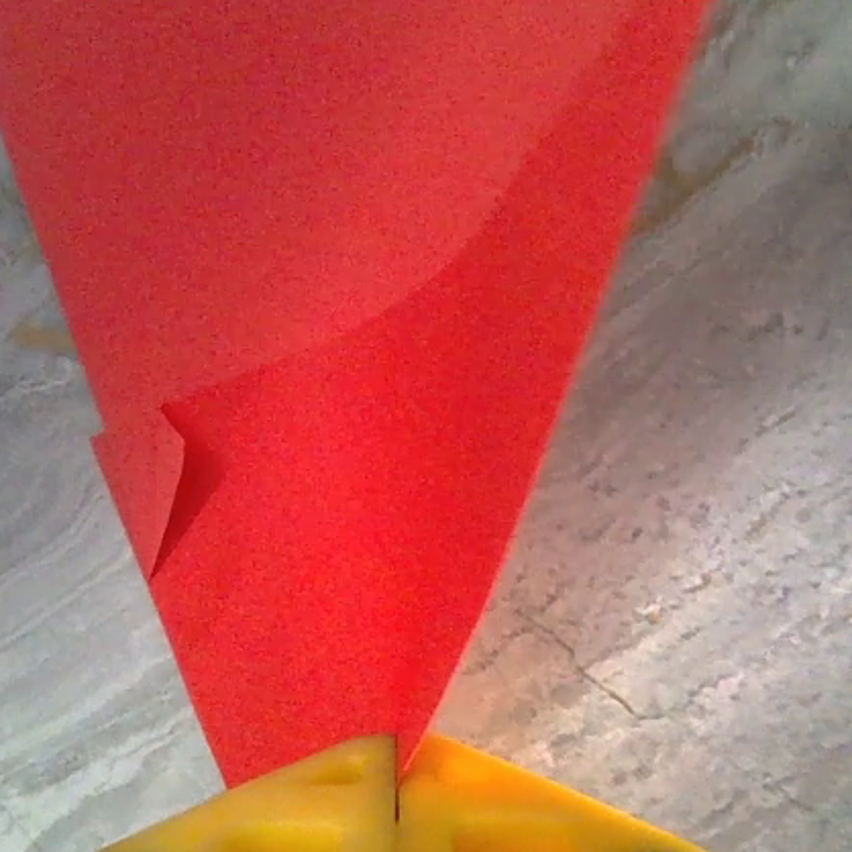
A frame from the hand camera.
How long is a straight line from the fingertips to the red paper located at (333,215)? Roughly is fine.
Approximately 3 in.

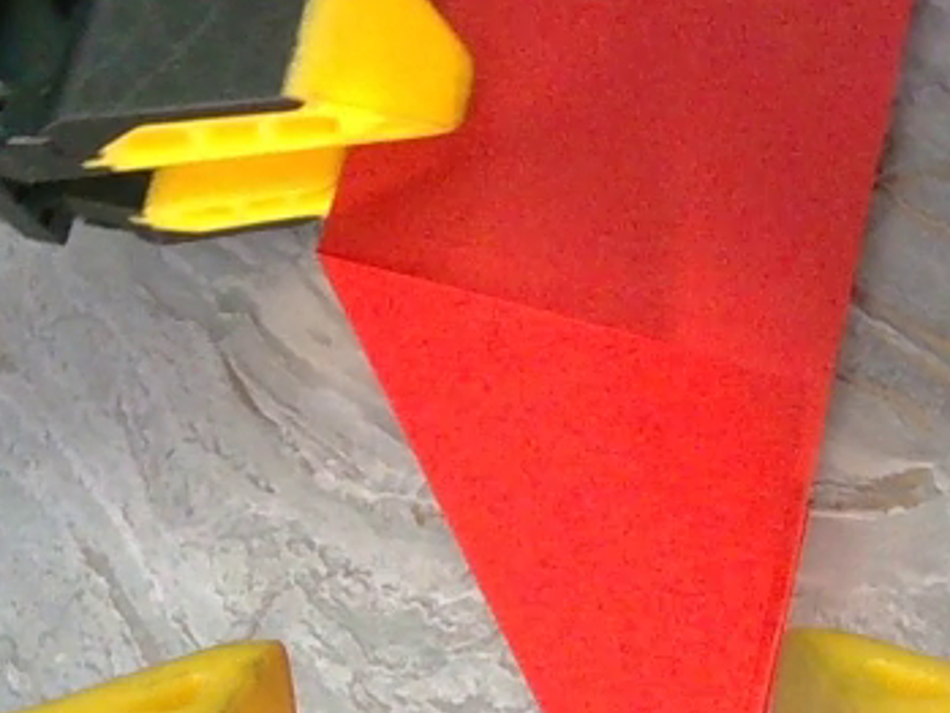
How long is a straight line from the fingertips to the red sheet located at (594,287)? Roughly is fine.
Approximately 4 in.

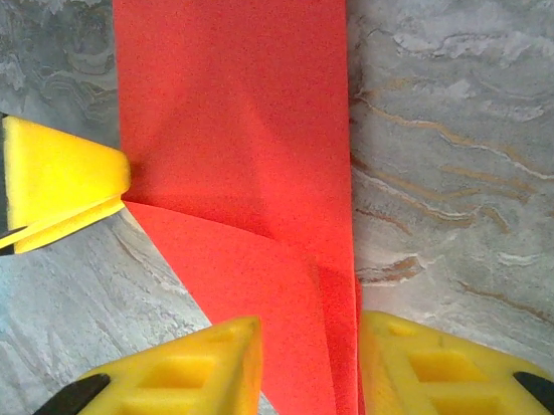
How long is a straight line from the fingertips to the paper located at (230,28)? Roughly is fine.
Approximately 4 in.

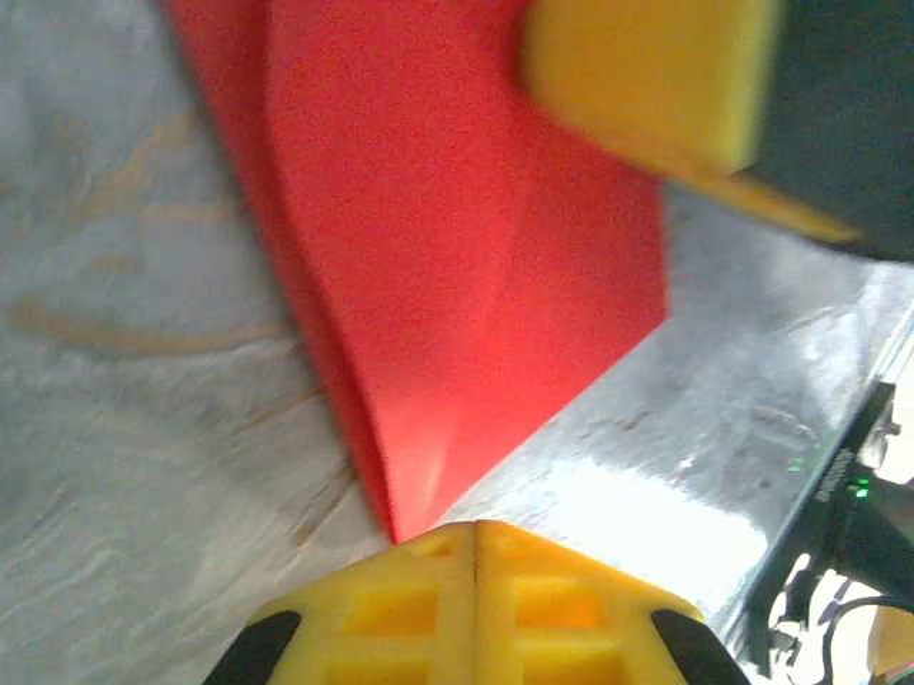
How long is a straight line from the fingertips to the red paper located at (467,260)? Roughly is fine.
Approximately 2 in.

